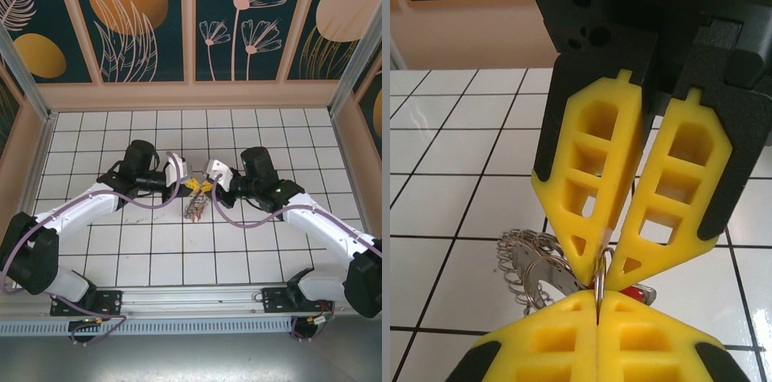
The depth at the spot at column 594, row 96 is 0.090m.
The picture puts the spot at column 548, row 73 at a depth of 0.597m.
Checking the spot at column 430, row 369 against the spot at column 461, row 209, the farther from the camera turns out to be the spot at column 461, row 209.
